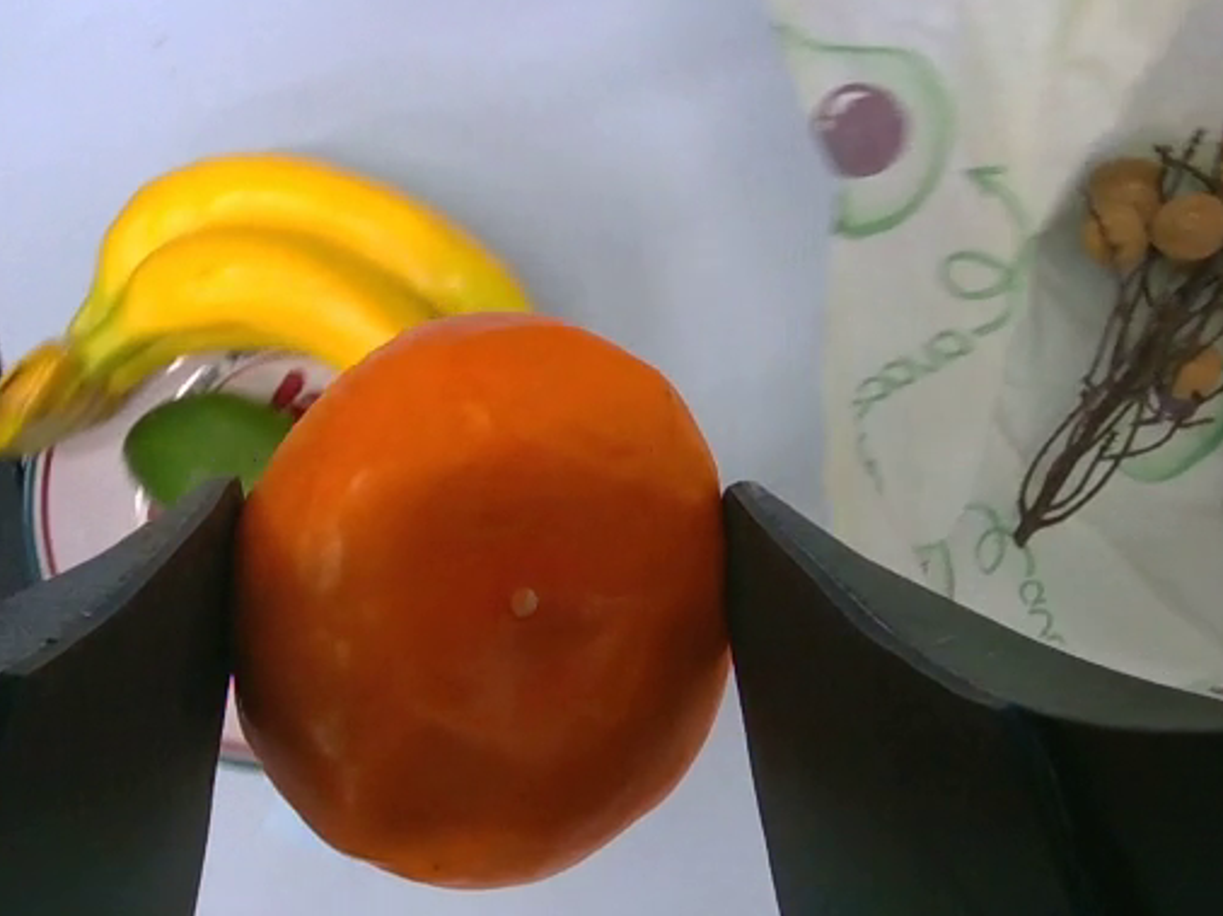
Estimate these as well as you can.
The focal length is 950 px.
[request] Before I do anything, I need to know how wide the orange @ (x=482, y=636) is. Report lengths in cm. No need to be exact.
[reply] 7 cm
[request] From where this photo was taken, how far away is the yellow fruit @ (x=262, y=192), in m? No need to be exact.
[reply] 0.32 m
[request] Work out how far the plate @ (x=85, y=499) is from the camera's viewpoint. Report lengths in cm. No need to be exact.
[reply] 36 cm
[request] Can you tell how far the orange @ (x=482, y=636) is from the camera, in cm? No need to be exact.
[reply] 12 cm
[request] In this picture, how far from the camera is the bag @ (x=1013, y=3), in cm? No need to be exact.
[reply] 39 cm
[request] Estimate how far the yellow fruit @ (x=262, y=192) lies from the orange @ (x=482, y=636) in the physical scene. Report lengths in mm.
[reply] 237 mm
